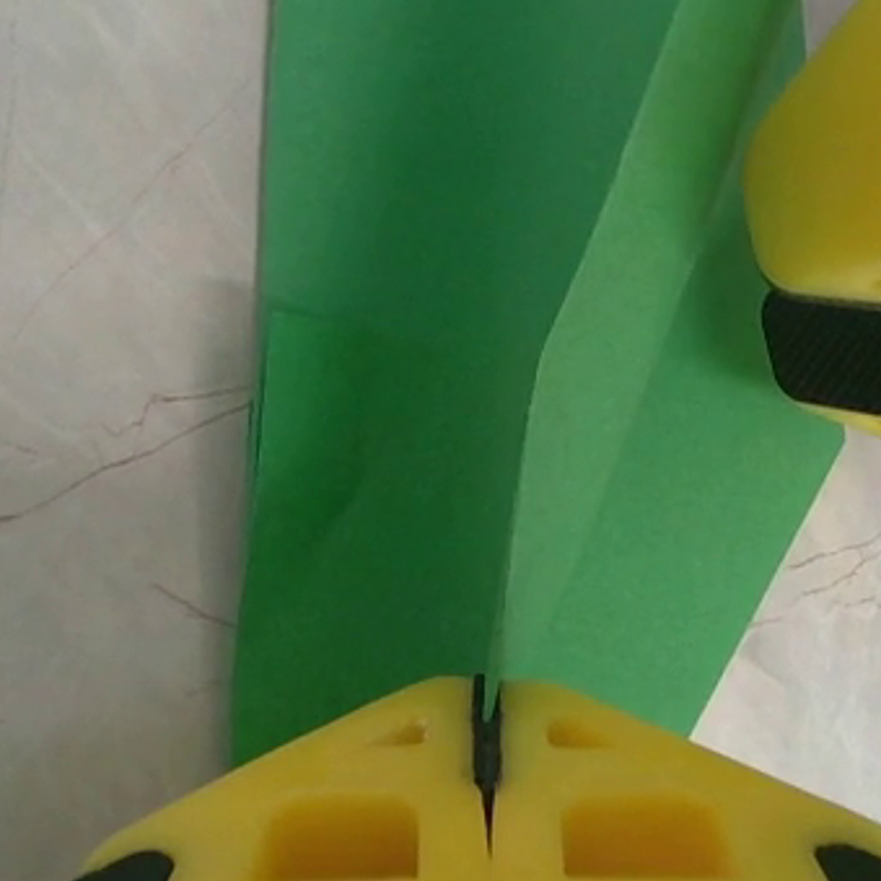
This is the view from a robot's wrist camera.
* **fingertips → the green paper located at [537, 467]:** 1.3 in.
